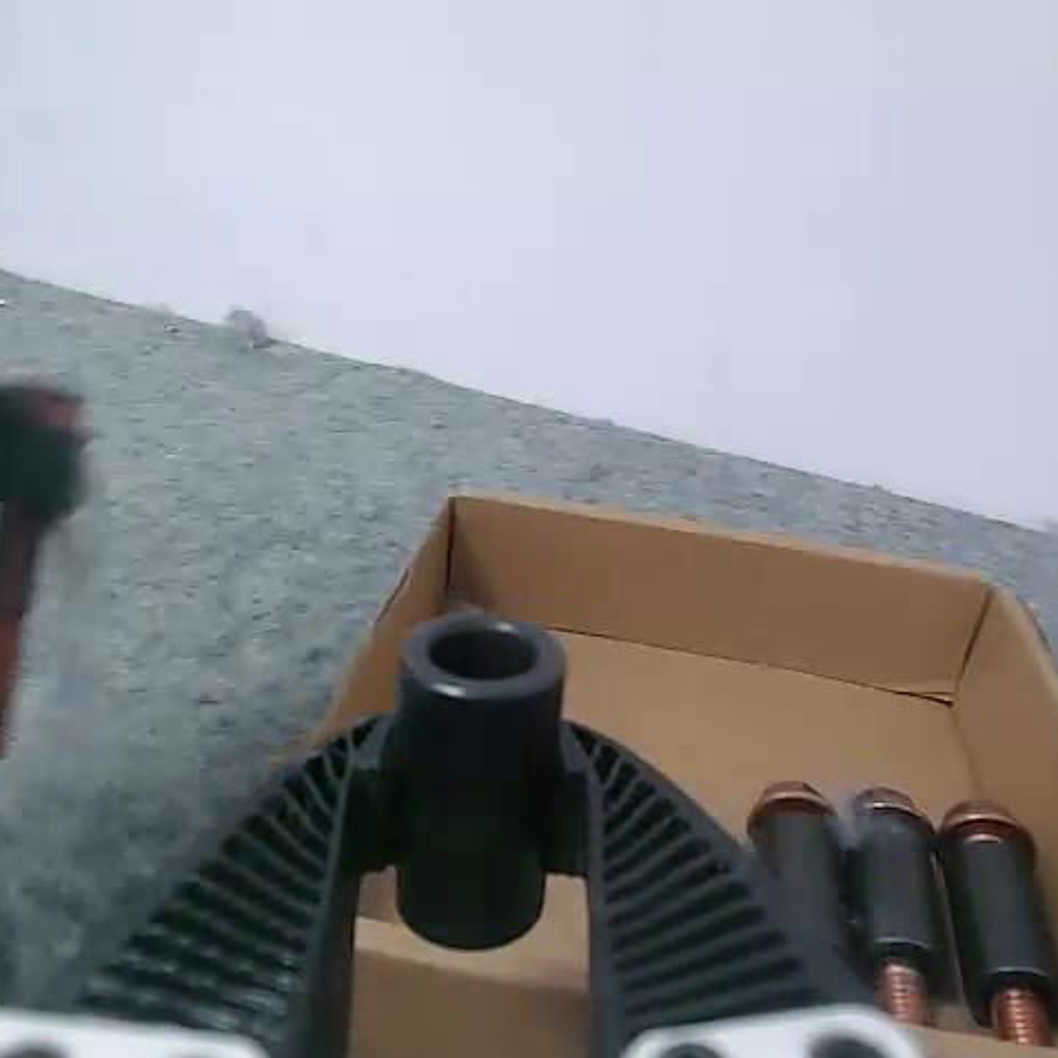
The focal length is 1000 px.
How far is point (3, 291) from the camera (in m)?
0.540
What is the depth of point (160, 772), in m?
0.238
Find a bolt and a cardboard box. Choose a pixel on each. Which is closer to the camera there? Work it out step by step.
Bolt: at (1014, 981), depth ≈ 19.0 cm
Cardboard box: at (748, 659), depth ≈ 29.3 cm
Depths: 19.0 < 29.3
Closer to the camera: bolt
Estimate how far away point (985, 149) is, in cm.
35.6
